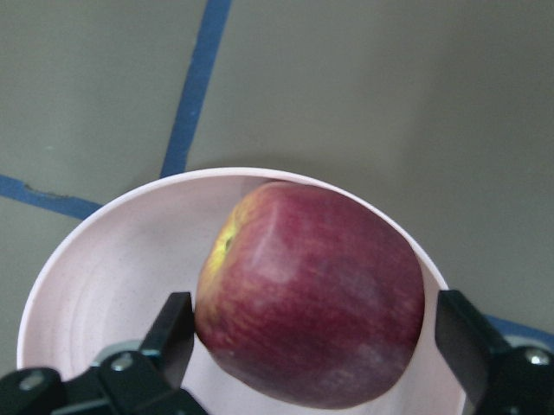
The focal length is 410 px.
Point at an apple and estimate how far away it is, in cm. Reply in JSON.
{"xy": [310, 302], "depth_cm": 12.5}
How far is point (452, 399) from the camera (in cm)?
18.2
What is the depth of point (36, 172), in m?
0.184
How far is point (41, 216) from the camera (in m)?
0.189
